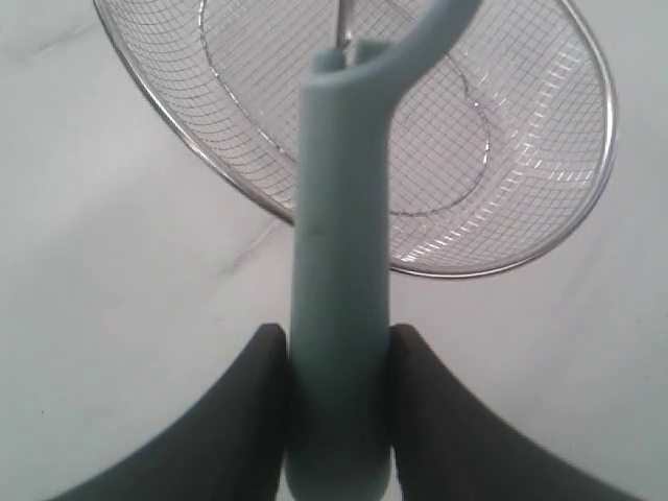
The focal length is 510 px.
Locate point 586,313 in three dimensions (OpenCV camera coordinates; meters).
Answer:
(0.148, 0.051, 0.305)

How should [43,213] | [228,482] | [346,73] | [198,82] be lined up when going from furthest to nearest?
[198,82]
[43,213]
[346,73]
[228,482]

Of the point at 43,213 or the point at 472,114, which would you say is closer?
the point at 43,213

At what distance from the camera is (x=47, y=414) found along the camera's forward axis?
272 mm

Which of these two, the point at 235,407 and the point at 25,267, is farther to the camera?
the point at 25,267

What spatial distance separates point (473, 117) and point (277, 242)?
0.15 metres

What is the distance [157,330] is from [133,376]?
26 mm

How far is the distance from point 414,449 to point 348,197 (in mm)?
47

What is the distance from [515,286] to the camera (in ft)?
1.00

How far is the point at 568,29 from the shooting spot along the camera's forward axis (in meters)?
0.29

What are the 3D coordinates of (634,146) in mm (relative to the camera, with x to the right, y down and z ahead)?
(192, -51, 331)

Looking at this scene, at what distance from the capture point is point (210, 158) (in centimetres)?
23.6

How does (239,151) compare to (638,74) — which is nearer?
(239,151)

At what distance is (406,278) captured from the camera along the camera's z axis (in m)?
0.30

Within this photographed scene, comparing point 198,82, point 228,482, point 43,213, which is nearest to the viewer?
point 228,482

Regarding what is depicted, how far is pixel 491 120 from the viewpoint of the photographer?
0.32 m

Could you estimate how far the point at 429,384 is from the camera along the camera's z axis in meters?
0.09

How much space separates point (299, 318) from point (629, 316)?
273mm

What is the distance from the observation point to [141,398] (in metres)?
0.28

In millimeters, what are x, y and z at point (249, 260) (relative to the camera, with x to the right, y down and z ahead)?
(-48, 19, 297)

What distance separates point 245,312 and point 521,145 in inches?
7.63

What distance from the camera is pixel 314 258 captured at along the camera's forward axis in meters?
0.10

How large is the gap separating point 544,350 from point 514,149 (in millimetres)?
121
